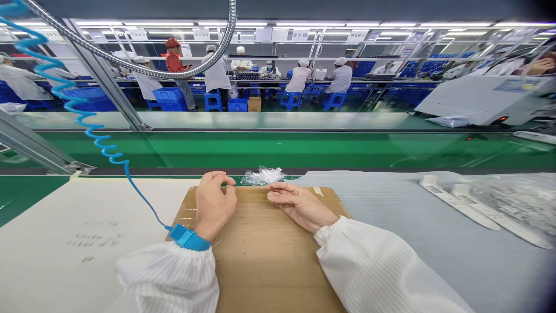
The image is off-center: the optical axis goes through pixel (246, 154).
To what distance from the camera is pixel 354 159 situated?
1222mm

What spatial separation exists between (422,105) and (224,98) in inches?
127.27

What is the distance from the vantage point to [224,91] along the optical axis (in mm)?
3191

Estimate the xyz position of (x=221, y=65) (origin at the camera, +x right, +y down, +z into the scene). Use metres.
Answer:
(-0.475, -2.222, 2.549)

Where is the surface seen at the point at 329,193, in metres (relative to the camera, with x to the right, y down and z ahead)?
(0.205, 0.126, 0.334)

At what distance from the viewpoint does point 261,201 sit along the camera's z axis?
0.309 m

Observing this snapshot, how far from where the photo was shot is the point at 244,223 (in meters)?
0.268

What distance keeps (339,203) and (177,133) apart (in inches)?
33.06

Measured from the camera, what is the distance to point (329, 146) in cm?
113.5

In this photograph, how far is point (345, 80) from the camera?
296.9 centimetres

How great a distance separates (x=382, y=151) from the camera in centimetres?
104.8

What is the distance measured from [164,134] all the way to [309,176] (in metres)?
0.797

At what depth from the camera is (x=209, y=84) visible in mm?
2859

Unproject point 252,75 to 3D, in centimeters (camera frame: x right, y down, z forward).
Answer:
(14.2, -260.5, 334.3)

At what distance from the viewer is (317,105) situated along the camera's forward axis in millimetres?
4139
